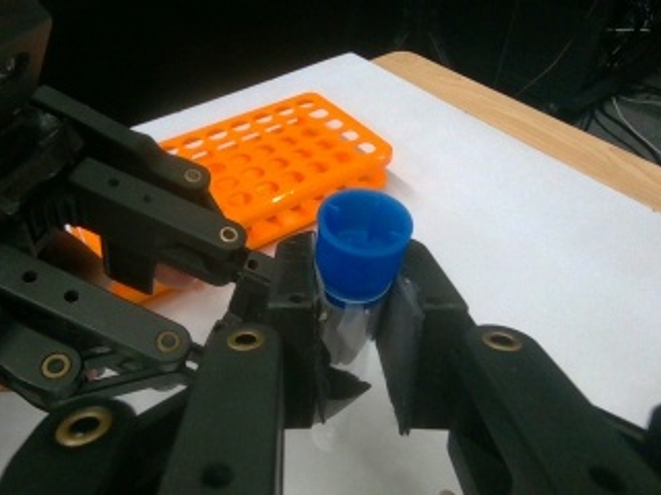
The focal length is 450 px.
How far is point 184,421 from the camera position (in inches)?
2.06

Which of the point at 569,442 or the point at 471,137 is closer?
the point at 569,442

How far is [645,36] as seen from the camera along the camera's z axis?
1592 millimetres

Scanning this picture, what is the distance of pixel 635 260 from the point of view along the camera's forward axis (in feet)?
1.126

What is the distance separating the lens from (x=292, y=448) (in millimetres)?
247

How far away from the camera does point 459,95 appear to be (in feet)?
1.814

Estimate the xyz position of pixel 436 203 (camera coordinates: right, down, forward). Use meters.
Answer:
(0.090, -0.038, 0.388)

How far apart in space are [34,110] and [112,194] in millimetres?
34

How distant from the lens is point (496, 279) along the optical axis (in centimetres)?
33.1

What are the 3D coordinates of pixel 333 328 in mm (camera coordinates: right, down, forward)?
(0, 17, 94)

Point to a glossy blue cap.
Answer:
[362, 246]

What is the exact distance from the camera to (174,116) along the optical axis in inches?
19.49

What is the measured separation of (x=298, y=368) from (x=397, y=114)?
450mm

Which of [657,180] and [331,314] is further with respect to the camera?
[657,180]

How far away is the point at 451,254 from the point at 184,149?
0.229 meters

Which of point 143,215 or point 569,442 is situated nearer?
point 569,442

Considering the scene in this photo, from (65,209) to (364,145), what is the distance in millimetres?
320

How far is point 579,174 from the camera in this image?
1.360 feet
